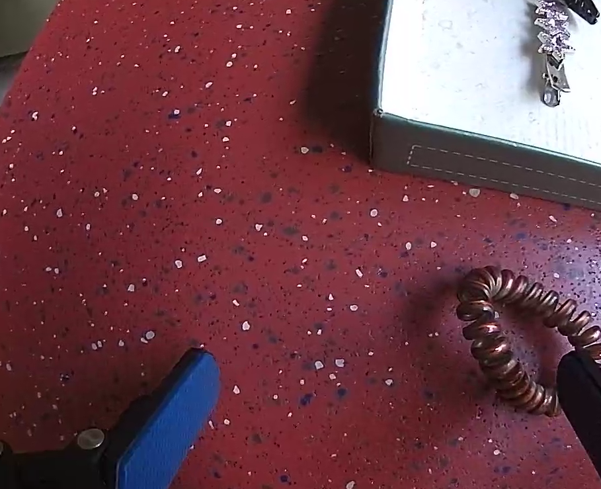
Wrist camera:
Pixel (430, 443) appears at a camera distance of 12cm.
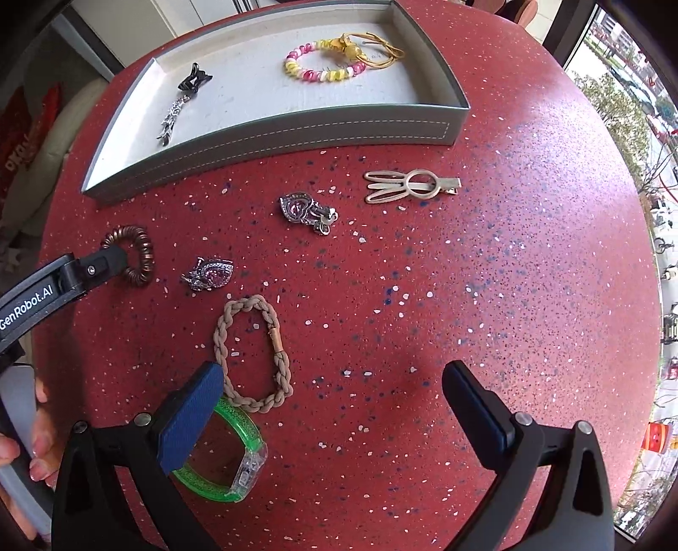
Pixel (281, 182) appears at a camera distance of 14cm.
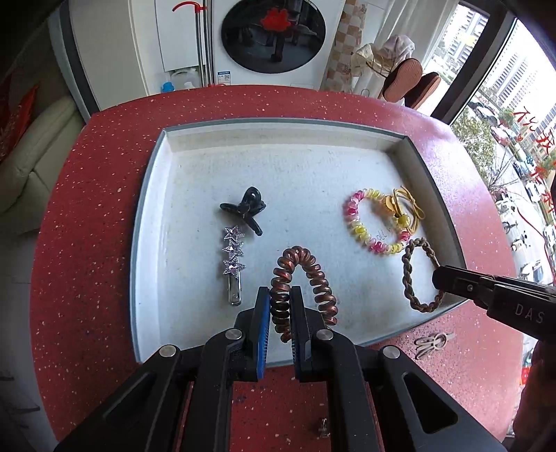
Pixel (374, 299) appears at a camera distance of 16cm.
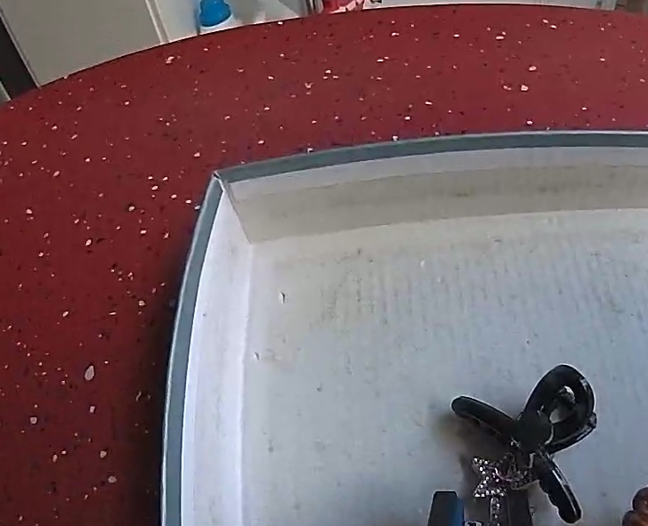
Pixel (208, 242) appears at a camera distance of 16cm.
